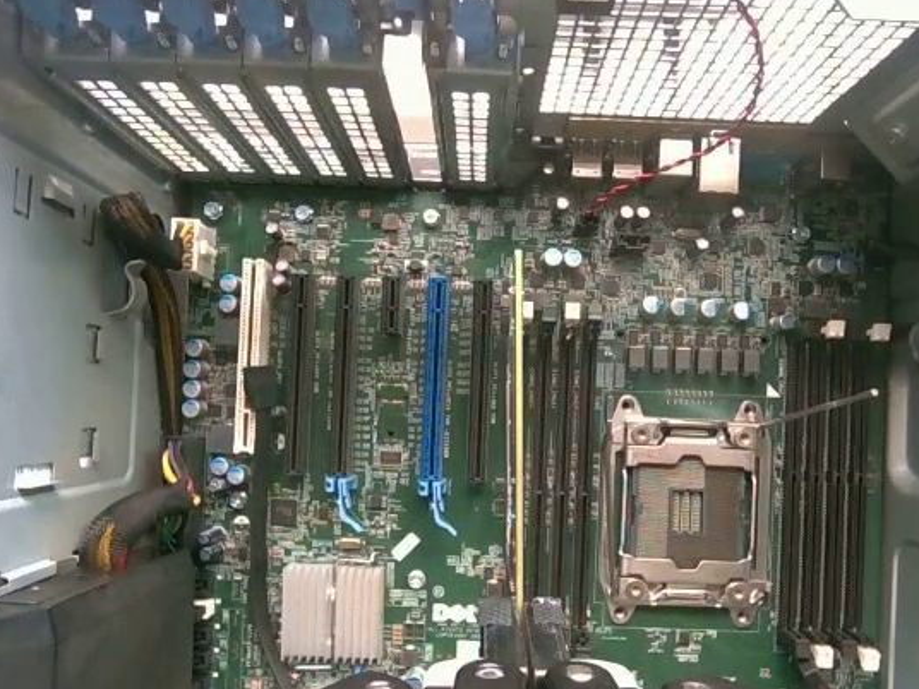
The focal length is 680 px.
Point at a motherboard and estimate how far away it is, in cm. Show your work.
Position in the image: (535, 386)
Endpoints: (204, 444), (882, 442)
Apparent size = √((882 − 204)² + (444 − 442)²) = 678 px
Actual size ≈ 30.8 cm
Distance = focal length × actual size / apparent size = 680 × 30.8 / 678 = 30.9 cm
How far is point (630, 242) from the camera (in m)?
0.303
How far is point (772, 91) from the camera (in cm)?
24.8
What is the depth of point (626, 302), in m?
0.308
